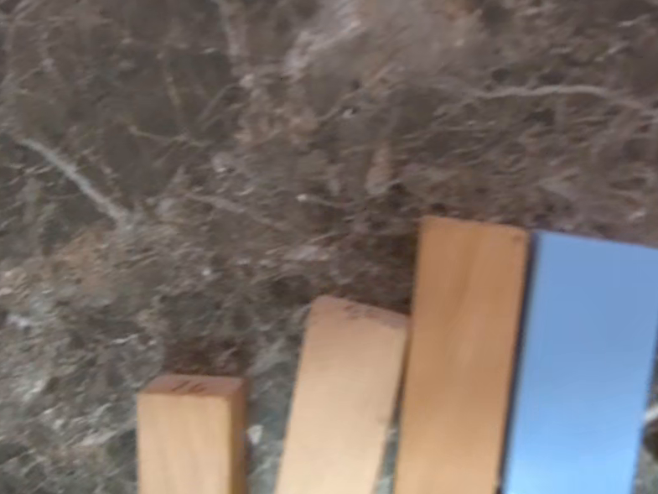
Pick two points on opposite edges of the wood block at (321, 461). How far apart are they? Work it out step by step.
True size ≈ 2.4 cm
Edges: (282, 454), (378, 472)
Apparent size = √((378 − 282)² + (472 − 454)²) = 98 px
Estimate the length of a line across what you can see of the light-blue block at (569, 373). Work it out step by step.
True size ≈ 3.1 cm
Edges: (517, 366), (649, 384)
Apparent size = √((649 − 517)² + (384 − 366)²) = 133 px
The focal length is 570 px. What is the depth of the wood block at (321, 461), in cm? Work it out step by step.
Depth = focal length × true size ÷ apparent size = 570 × 2.4 ÷ 98 = 14.0 cm
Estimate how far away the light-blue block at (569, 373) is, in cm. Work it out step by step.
Depth = focal length × true size ÷ apparent size = 570 × 3.1 ÷ 133 = 13.3 cm
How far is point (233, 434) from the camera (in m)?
0.143
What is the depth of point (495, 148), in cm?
14.3
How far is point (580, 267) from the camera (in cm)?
13.0
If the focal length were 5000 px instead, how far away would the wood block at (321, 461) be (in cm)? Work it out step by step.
Depth = focal length × true size ÷ apparent size = 5000 × 2.4 ÷ 98 = 122.4 cm
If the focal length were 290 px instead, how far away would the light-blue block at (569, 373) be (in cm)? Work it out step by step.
Depth = focal length × true size ÷ apparent size = 290 × 3.1 ÷ 133 = 6.8 cm
